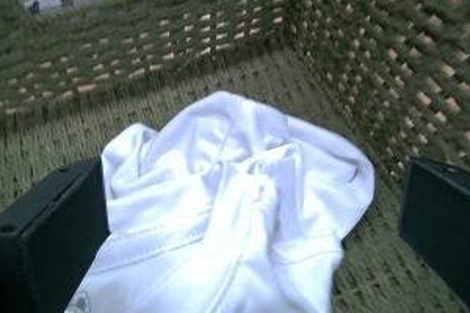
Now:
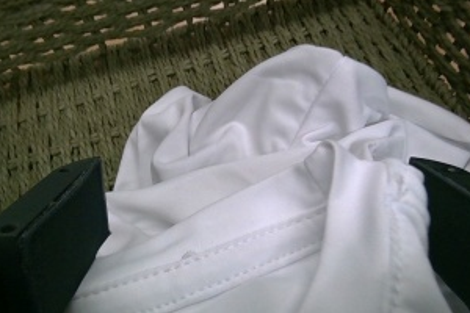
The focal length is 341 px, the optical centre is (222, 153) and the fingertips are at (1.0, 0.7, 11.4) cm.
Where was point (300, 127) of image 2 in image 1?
[219, 152]
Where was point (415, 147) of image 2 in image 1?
[312, 163]
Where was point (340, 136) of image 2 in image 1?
[245, 158]
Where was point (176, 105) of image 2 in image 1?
[131, 139]
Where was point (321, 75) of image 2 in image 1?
[231, 114]
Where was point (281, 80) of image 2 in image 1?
[203, 118]
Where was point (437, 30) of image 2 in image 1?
[337, 71]
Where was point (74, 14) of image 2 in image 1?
[50, 69]
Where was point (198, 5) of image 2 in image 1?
[152, 56]
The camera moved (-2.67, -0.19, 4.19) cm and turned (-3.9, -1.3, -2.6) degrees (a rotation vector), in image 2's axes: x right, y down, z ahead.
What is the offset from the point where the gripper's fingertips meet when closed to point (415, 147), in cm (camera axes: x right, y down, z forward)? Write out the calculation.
Same point in image 1: (312, 163)
Lens distortion: small
Without the rotation = (312, 163) rotated by (3.9, 1.3, 2.6) degrees = (320, 144)
Disparity in x = 320 - 415 = -95 px
Pixels from centre = 320 - 222 = 98 px
Depth = (focal length * move right - pixels from centre * move ahead) / disparity = (341 * (-2.67) - 98 * 4.19) / (-95) = (-910.47 - 410.62) / (-95) = -1321.09 / (-95) = 13.9 cm
Right of the camera = (x - centre x) * depth / focal length = (415 - 222) * 13.9 / 341 = 7.9 cm
Down from the camera = (y - centre y) * depth / focal length = (147 - 153) * 13.9 / 341 = -0.2 cm
Offset = (right, down, depth) - fingertips = (7.9, -0.2, 13.9) - (1.0, 0.7, 11.4) = (6.9, -0.9, 2.5) cm
Between the fingers? no
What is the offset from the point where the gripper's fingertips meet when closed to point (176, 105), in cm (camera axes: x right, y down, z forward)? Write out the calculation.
Same point in image 1: (131, 139)
Lens distortion: small
Without the rotation = (131, 139) rotated by (3.9, 1.3, 2.6) degrees = (140, 112)
Disparity in x = 140 - 176 = -36 px
Pixels from centre = 140 - 222 = -82 px
Depth = (focal length * move right - pixels from centre * move ahead) / disparity = (341 * (-2.67) - (-82) * 4.19) / (-36) = (-910.47 - (-343.58)) / (-36) = -566.89 / (-36) = 15.7 cm
Right of the camera = (x - centre x) * depth / focal length = (176 - 222) * 15.7 / 341 = -2.1 cm
Down from the camera = (y - centre y) * depth / focal length = (105 - 153) * 15.7 / 341 = -2.2 cm
Offset = (right, down, depth) - fingertips = (-2.1, -2.2, 15.7) - (1.0, 0.7, 11.4) = (-3.1, -2.9, 4.3) cm
Between the fingers? no
